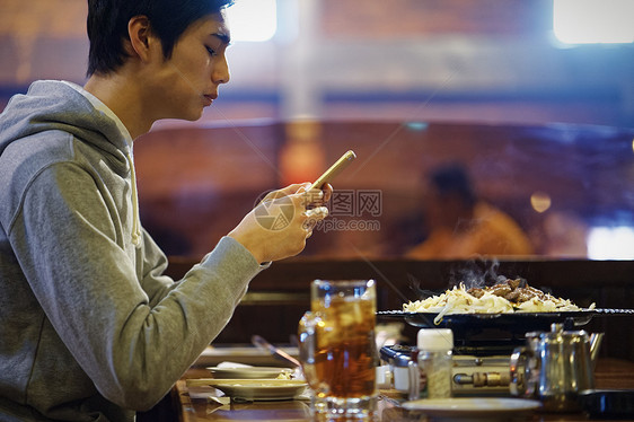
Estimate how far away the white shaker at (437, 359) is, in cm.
170.7
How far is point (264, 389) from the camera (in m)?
1.909
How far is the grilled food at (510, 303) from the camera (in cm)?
191.3
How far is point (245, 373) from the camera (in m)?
2.128
